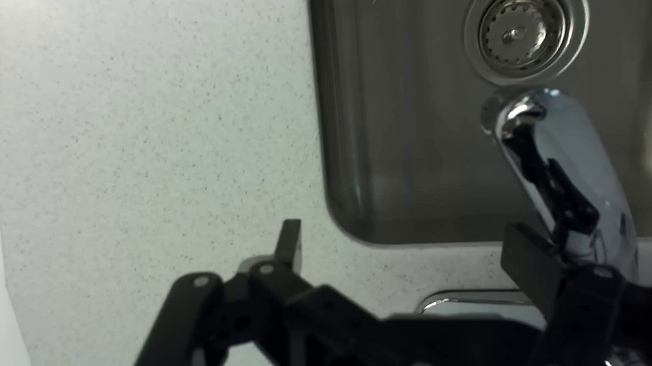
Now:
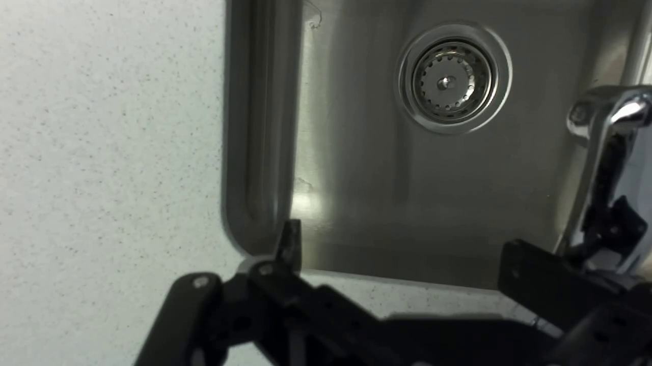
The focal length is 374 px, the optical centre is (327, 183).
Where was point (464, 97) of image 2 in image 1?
[535, 46]
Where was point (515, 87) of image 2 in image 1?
[593, 25]
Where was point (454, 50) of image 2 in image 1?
out of view
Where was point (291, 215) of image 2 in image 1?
[375, 197]
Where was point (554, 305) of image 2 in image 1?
on the gripper
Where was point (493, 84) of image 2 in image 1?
[568, 26]
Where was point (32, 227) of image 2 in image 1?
[147, 242]
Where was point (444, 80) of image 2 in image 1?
[512, 32]
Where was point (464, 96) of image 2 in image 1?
[535, 45]
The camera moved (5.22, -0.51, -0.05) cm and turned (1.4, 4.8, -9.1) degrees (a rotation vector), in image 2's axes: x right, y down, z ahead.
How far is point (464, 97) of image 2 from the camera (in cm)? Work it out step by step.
In image 1: (535, 46)
Lens distortion: small
With the camera's turn undone = (535, 46) rotated by (-1.4, -4.8, 9.1) degrees = (512, 92)
Shift in x = 512 - 464 = 48 px
Pixels from centre = 512 - 327 = 185 px
Depth = (focal length * move right - pixels from centre * move ahead) / shift = (374 * 5.22 - 185 * (-0.05)) / 48 = (1952.28 - (-9.25)) / 48 = 1961.53 / 48 = 40.9 cm
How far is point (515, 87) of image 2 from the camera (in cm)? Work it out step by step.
In image 1: (593, 25)
Lens distortion: small
With the camera's turn undone = (593, 25) rotated by (-1.4, -4.8, 9.1) degrees = (566, 83)
Shift in x = 566 - 515 = 51 px
Pixels from centre = 566 - 327 = 239 px
Depth = (focal length * move right - pixels from centre * move ahead) / shift = (374 * 5.22 - 239 * (-0.05)) / 51 = (1952.28 - (-11.95)) / 51 = 1964.23 / 51 = 38.5 cm
